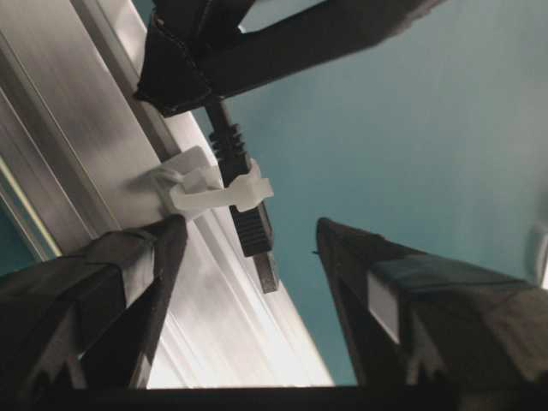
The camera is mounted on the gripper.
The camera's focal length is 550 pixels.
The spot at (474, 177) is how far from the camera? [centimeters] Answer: 31 centimeters.
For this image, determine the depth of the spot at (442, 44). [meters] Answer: 0.30 meters.
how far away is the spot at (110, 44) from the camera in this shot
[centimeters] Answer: 16 centimeters.
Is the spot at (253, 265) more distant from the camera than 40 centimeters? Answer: No.
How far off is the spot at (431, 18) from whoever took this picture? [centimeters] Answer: 30 centimeters.
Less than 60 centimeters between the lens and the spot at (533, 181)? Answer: Yes.
